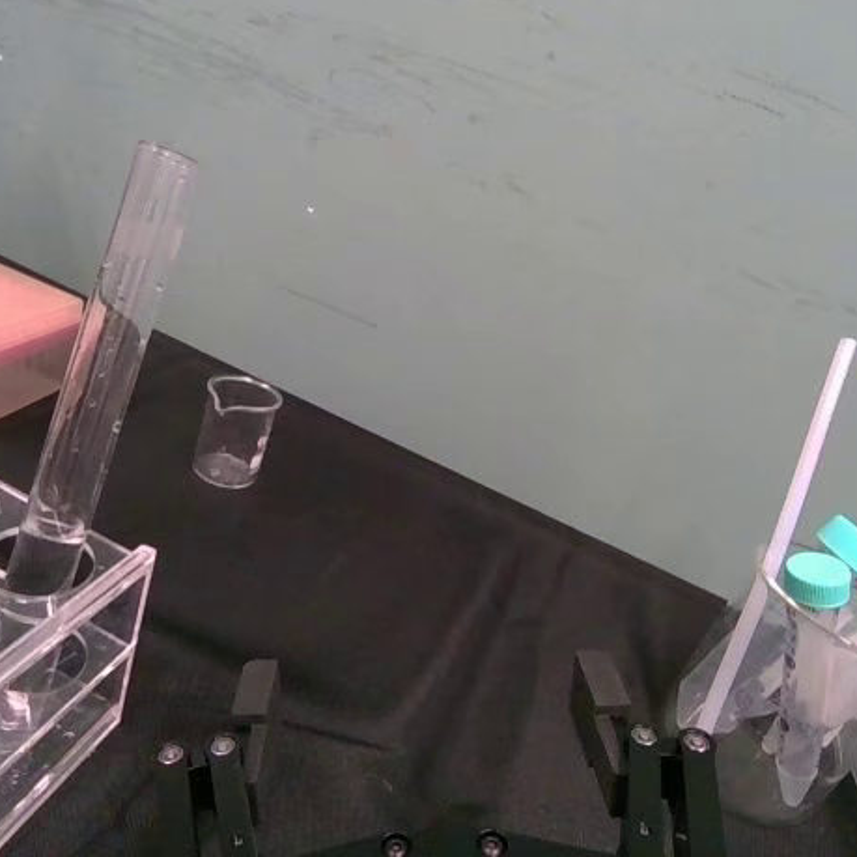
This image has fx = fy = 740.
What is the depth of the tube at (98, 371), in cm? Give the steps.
Physical size ≈ 1.5 cm
Endpoints: (70, 363), (134, 383)
Apparent size = √((134 − 70)² + (383 − 363)²) = 67 px
Distance from the camera = focal length × physical size / apparent size = 740 × 1.5 / 67 = 16.6 cm
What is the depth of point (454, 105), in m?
0.68
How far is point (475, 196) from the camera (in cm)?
69.6
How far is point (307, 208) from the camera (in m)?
0.76
